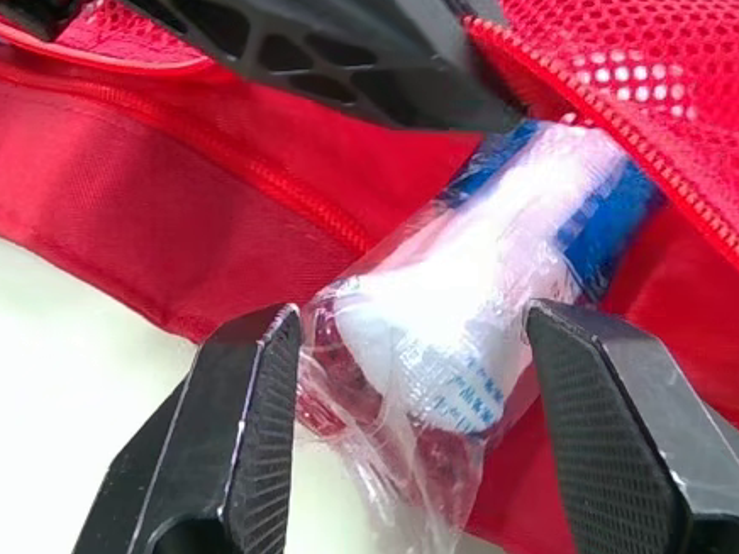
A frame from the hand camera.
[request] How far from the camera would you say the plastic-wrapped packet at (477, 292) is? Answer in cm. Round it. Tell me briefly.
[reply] I'd estimate 10 cm.
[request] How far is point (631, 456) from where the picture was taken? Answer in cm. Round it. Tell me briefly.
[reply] Its depth is about 6 cm.
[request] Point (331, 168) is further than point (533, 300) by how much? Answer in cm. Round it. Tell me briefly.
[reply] 6 cm.
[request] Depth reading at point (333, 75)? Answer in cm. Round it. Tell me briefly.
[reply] About 10 cm from the camera.
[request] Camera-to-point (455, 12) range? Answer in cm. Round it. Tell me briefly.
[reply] The camera is 9 cm from point (455, 12).
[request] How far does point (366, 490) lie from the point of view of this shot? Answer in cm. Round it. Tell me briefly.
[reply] Approximately 11 cm.
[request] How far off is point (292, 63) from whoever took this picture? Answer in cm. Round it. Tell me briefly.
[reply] The camera is 10 cm from point (292, 63).
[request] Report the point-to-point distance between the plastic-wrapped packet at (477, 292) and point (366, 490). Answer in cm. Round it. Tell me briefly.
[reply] 4 cm
